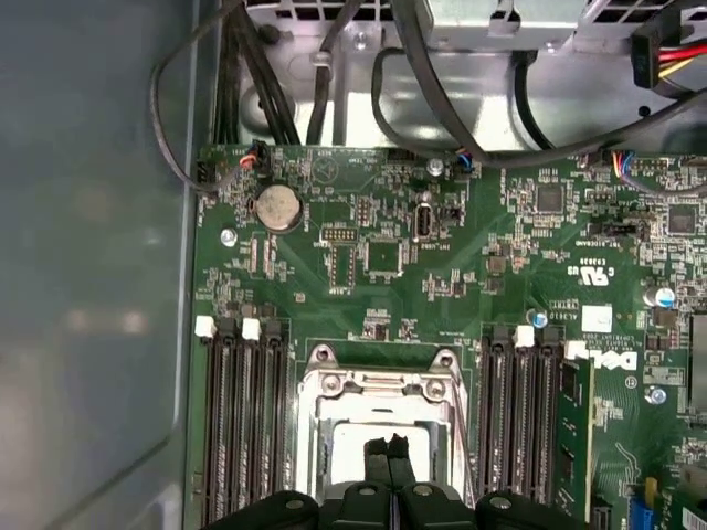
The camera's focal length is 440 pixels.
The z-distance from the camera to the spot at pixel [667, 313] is 19 centimetres.
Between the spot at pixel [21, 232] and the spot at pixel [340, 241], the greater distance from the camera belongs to the spot at pixel [340, 241].
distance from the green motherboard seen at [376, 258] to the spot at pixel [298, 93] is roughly 10 centimetres
